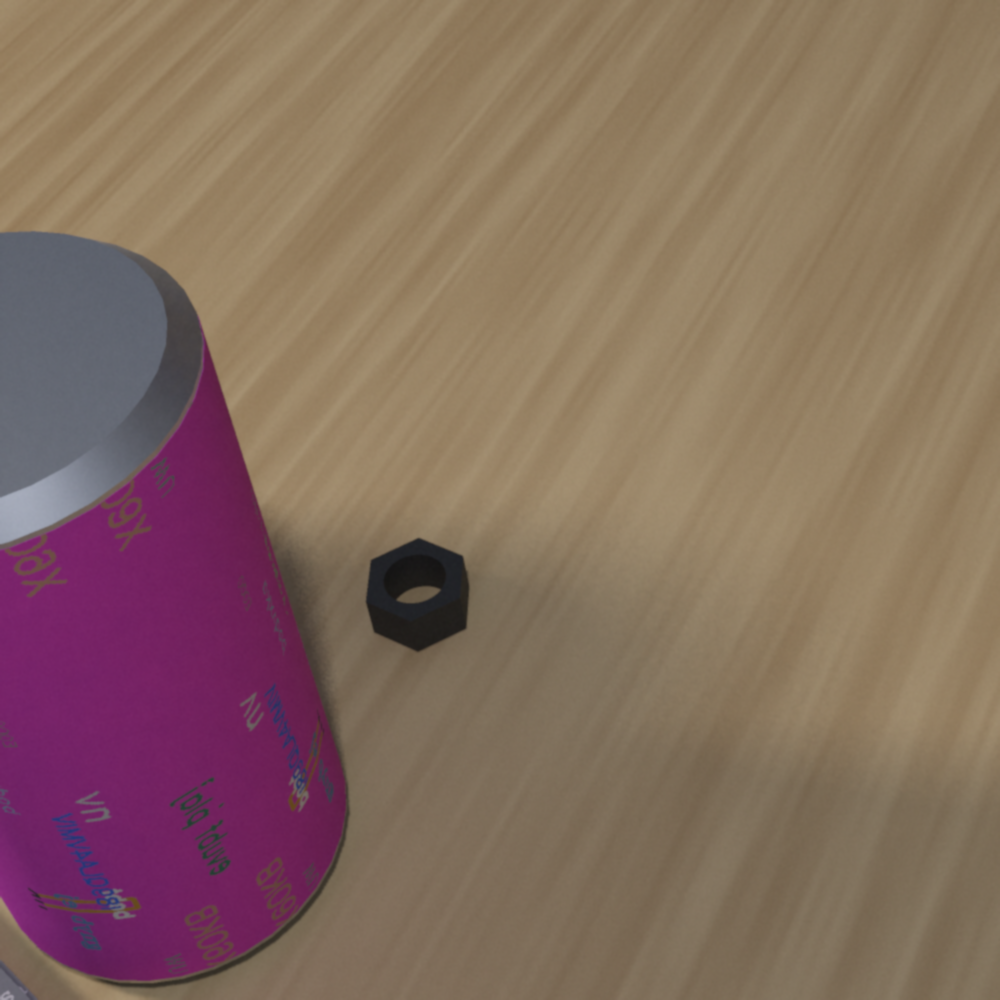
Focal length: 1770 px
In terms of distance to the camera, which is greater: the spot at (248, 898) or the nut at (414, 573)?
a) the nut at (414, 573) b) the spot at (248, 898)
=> a
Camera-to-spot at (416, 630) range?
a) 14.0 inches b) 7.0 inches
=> a
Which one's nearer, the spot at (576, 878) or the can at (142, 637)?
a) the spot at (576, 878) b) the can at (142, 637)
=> b
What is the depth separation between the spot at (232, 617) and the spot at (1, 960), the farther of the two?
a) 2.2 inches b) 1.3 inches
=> a
